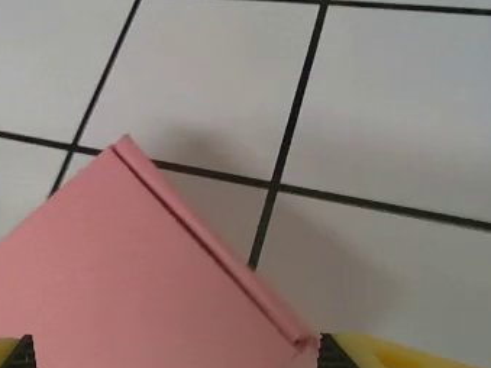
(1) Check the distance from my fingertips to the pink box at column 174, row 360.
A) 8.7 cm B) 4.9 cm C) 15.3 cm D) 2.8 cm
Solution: A
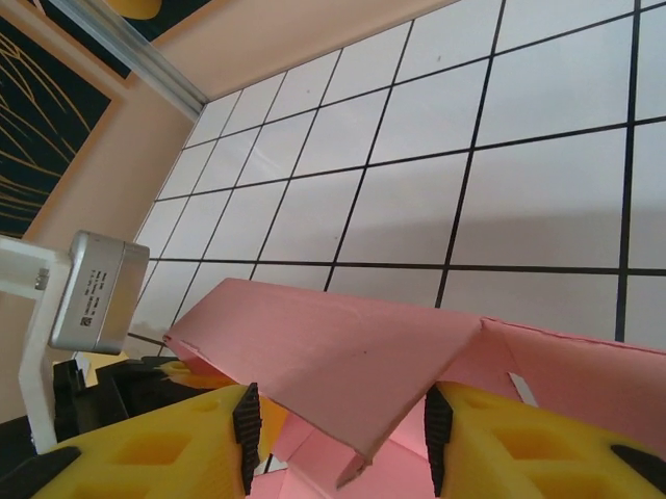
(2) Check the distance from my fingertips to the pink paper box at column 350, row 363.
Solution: 1.5 cm.
